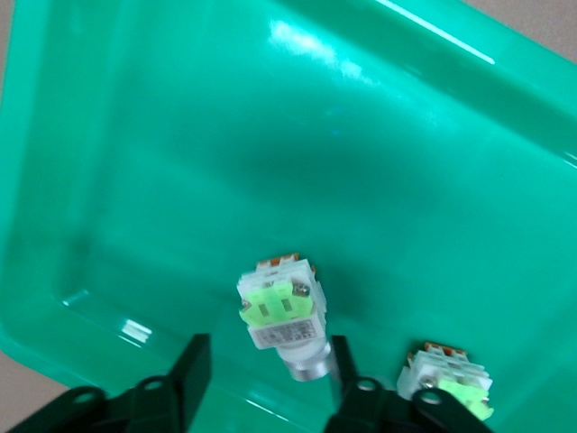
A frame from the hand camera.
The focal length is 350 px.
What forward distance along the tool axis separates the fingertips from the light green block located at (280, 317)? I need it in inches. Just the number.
0.3
